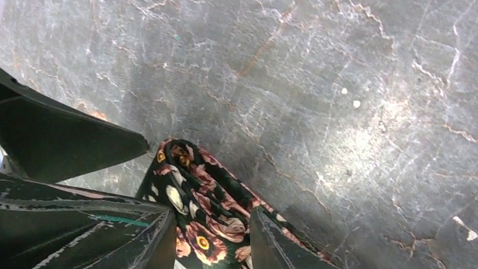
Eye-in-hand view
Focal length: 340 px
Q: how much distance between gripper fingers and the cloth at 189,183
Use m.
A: 0.023
